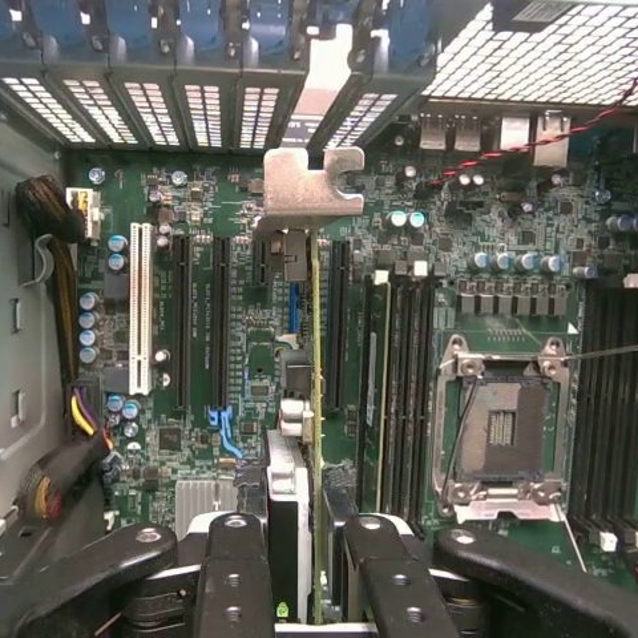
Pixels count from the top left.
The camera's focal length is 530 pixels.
the open processor socket breadth: 3.0 inches
distance from camera to the green motherboard: 11.0 inches
the open processor socket camera depth: 11.4 inches
